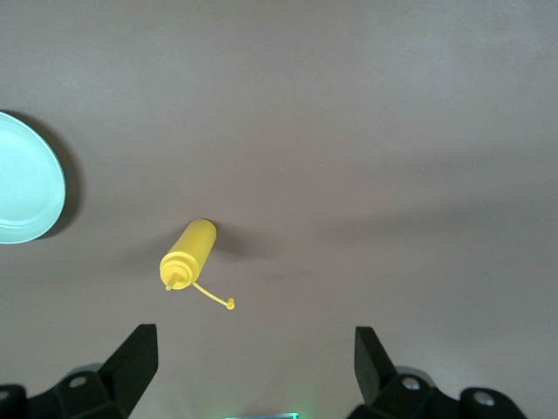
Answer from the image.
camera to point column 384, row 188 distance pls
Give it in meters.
Depth: 0.522 meters.

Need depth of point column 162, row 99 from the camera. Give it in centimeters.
Maybe 47.7 centimeters.

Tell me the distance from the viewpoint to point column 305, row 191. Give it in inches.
I'd say 20.5 inches.

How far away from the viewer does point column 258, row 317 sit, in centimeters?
Depth: 58.6 centimeters.

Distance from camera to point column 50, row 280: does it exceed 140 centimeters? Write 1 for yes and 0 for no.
0

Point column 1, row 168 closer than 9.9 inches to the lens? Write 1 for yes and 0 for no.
0

